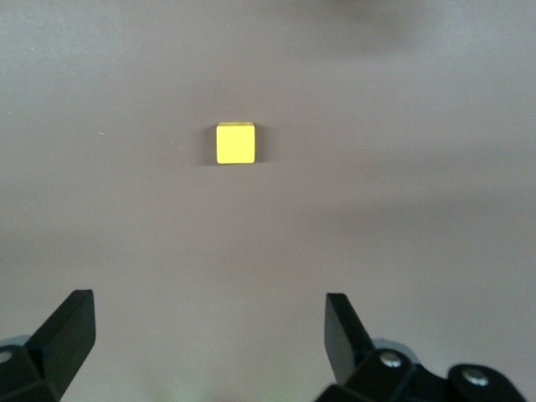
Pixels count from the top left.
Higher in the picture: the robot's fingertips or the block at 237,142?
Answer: the block at 237,142
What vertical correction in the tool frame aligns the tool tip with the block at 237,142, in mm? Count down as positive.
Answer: -40
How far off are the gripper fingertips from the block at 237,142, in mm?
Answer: 361
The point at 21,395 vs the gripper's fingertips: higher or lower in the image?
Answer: lower
